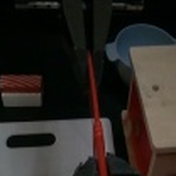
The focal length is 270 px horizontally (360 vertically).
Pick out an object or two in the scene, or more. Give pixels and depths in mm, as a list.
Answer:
- small red-and-white toy (21,87): 451 mm

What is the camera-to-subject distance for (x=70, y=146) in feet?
1.383

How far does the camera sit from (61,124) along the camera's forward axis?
1.469ft

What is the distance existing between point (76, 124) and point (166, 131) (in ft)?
0.621

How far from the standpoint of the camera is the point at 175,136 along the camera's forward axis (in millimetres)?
289

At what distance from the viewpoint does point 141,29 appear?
54.9 centimetres

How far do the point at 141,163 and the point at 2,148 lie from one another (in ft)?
0.714

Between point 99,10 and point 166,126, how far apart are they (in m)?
0.123

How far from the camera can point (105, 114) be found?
18.32 inches

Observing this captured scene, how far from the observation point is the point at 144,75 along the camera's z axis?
346 millimetres

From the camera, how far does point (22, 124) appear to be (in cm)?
44.4

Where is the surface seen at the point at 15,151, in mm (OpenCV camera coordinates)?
(-113, 75, 411)

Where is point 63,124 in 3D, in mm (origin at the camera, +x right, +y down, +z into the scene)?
(-41, 47, 448)

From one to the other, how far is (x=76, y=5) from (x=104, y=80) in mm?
271

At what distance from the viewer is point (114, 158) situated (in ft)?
0.427
